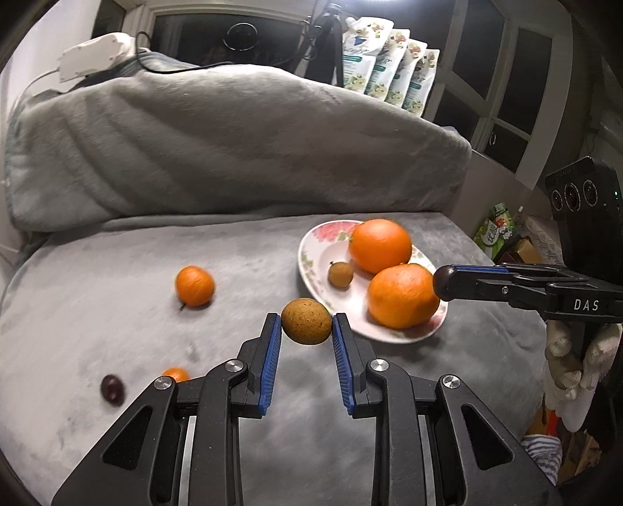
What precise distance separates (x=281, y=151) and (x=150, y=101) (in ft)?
0.55

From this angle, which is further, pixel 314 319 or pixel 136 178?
pixel 136 178

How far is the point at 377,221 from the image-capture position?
0.861 ft

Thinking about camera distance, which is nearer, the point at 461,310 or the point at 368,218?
the point at 461,310

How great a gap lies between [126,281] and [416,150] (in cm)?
46.9

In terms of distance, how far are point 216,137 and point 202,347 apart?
0.21 meters

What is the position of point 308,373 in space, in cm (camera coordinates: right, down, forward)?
(0.2, 9.4, 17.8)

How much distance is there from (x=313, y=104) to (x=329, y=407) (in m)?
0.31

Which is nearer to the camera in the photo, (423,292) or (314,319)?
(314,319)

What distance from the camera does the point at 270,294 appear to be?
0.23m

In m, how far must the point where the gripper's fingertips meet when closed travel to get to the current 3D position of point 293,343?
0.08

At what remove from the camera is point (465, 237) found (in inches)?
17.40

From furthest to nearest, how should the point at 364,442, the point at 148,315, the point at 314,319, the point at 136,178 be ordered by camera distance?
the point at 136,178 > the point at 148,315 > the point at 364,442 > the point at 314,319

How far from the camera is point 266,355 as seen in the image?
0.09 m

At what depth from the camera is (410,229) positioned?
1.321 ft

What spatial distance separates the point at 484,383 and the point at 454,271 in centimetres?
17.5

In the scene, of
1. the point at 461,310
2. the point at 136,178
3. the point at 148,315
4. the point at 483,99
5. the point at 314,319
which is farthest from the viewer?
the point at 483,99

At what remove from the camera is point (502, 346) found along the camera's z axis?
22.6 centimetres

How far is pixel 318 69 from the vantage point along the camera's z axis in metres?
0.31

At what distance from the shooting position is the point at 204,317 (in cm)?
19.6

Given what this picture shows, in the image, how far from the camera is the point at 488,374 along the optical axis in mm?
193

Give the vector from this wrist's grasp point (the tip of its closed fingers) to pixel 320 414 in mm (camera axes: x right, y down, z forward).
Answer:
(11, 82, 22)

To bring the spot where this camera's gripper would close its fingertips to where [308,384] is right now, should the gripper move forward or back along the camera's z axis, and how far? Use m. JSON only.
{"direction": "forward", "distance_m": 0.040}

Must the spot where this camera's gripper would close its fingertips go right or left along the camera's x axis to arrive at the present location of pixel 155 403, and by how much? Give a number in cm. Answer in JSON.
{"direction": "left", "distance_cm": 4.8}

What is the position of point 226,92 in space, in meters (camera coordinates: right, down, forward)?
(-0.084, -0.173, 0.196)

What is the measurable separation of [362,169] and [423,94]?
14.72 inches

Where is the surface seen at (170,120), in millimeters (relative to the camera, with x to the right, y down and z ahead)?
(-143, -145, 191)
